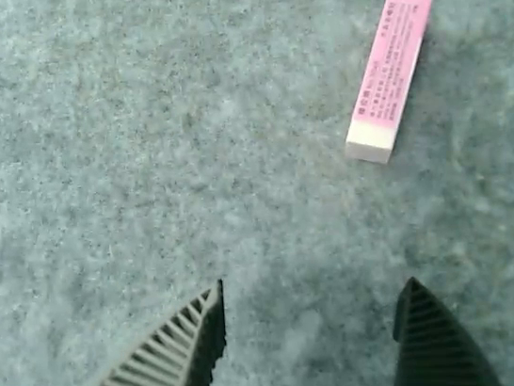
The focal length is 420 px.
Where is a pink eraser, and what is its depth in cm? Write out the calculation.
Location: (391, 75)
Edge pixels: (364, 71), (410, 84)
Span in pixels = sqrt((410 - 364)**2 + (84 - 71)**2) = 48 px
Actual span ~ 1.5 cm
Depth = focal length * actual span / span in pixels = 420 * 1.5 / 48 = 13.1 cm
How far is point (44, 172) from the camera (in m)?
0.169
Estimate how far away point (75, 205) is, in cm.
16.4
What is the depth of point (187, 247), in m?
0.152
